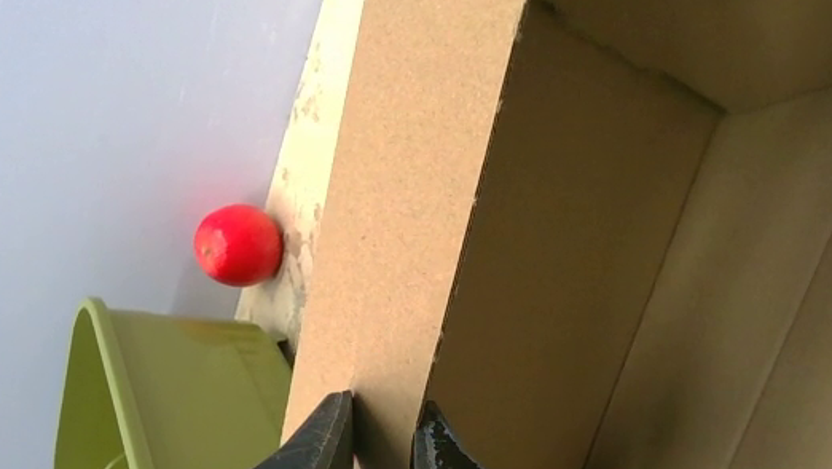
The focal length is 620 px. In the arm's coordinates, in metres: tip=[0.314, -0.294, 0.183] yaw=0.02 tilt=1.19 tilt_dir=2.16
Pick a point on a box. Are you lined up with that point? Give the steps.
Box: pixel (620, 225)
Going straight down, the gripper lands at: (738, 382)
Error right in the image ≈ -0.027 m
Error up in the image ≈ 0.065 m
Image right, in the arm's axes = (cos(yaw), sin(yaw)) = (cos(0.02), sin(0.02)) = (1.000, 0.020)
Image up, in the arm's axes = (-sin(yaw), cos(yaw)) = (-0.020, 1.000)
Move = error right × image right + error up × image up = -0.027 × (1.000, 0.020) + 0.065 × (-0.020, 1.000) = (-0.028, 0.064) m
Target = tip + move = (0.314, -0.294) + (-0.028, 0.064) = (0.286, -0.230) m
Distance to move = √((-0.028)² + 0.064²) = 0.070 m
Lined up (within 0.02 m)? 0.070 ≥ 0.02, so no
